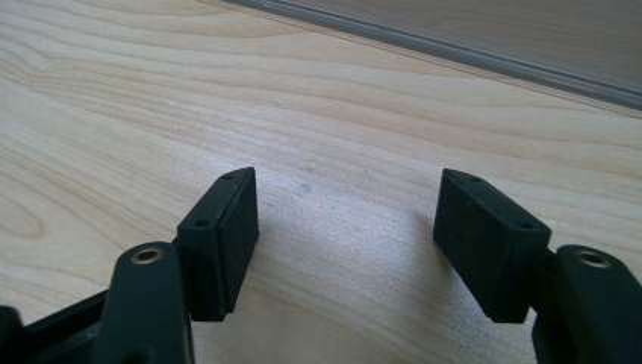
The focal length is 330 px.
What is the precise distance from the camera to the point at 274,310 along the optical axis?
9.7cm

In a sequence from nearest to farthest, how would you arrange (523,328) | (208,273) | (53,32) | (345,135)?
1. (208,273)
2. (523,328)
3. (345,135)
4. (53,32)

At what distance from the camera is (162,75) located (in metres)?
0.14

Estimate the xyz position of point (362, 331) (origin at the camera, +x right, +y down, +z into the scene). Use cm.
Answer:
(1.2, 4.3, 9.4)

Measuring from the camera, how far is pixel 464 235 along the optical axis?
0.261ft

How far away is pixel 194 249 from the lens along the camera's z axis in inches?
2.55

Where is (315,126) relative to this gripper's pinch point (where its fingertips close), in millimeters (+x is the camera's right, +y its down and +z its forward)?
(-11, -28, 17)

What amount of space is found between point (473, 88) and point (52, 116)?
0.17 m

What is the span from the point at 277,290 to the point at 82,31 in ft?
0.51

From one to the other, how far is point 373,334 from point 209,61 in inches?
5.05

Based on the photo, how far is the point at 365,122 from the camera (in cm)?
13.1

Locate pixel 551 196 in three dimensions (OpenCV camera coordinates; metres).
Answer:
(0.082, 0.005, 0.116)

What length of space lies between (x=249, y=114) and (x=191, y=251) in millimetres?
79

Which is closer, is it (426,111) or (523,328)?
(523,328)

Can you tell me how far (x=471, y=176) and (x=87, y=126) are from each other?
14.0 centimetres

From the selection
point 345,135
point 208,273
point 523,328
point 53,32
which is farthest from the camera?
point 53,32

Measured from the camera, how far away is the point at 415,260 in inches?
4.11

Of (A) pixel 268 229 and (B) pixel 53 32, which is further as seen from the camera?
(B) pixel 53 32

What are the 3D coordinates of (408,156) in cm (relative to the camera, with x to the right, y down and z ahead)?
(3.3, -0.9, 12.3)

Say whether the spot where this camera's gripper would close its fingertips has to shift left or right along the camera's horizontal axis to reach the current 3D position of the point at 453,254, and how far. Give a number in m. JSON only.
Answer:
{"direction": "right", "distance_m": 0.025}

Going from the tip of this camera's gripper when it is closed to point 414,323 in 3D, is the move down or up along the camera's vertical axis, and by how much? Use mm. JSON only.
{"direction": "down", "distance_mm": 35}

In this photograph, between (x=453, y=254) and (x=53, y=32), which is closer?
(x=453, y=254)

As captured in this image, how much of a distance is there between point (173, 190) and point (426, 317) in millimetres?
93

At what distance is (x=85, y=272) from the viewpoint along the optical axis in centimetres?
10.1

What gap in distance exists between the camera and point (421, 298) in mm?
99

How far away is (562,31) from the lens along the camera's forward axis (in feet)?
0.49

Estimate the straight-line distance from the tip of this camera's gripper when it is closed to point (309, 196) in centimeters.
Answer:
1.3
